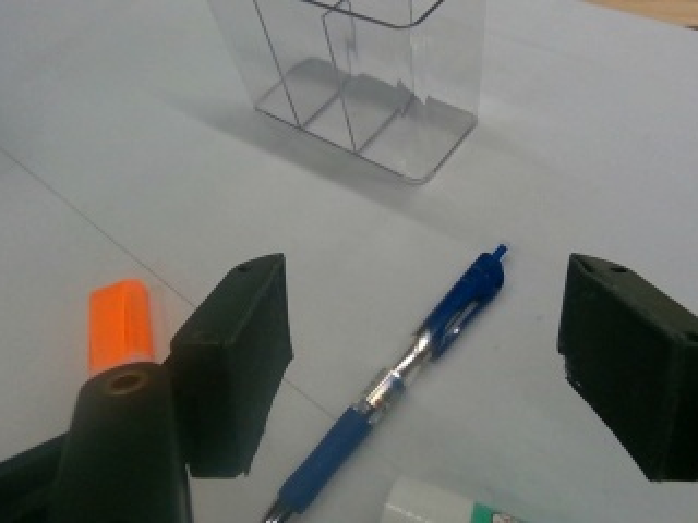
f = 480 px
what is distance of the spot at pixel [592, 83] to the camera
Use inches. 10.1
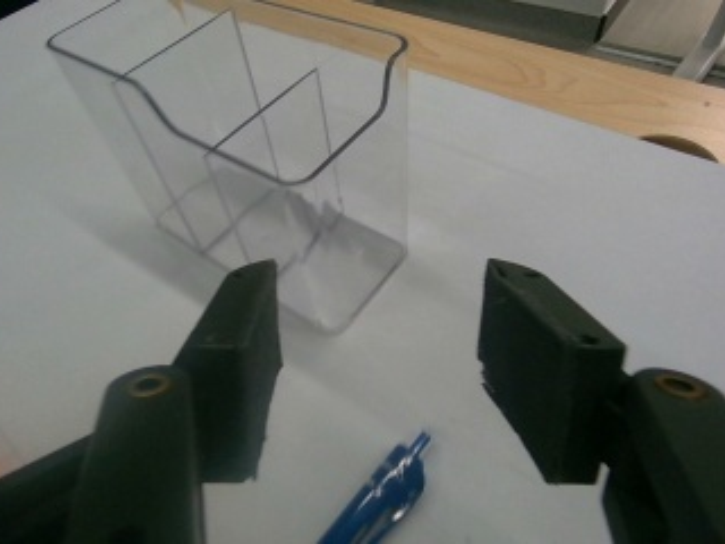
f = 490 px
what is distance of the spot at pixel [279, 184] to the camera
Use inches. 5.5
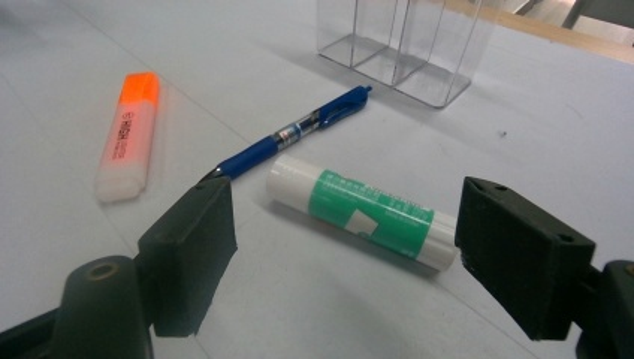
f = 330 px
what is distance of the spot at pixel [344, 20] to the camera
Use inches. 10.2
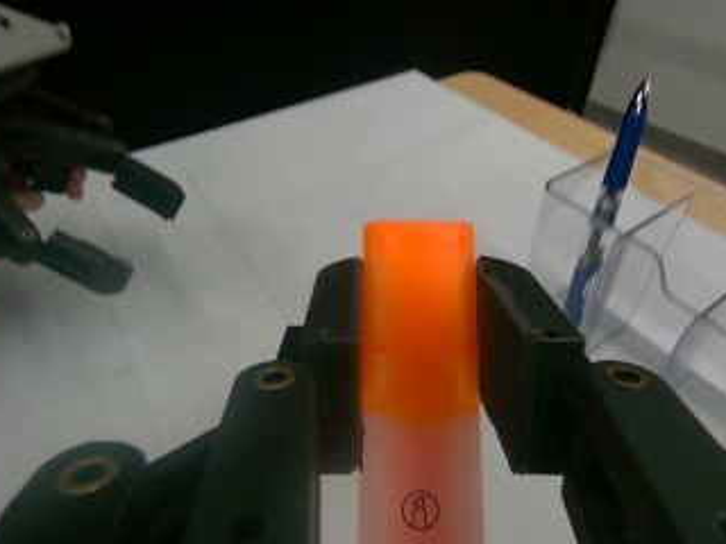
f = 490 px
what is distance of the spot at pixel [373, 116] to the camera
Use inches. 19.8
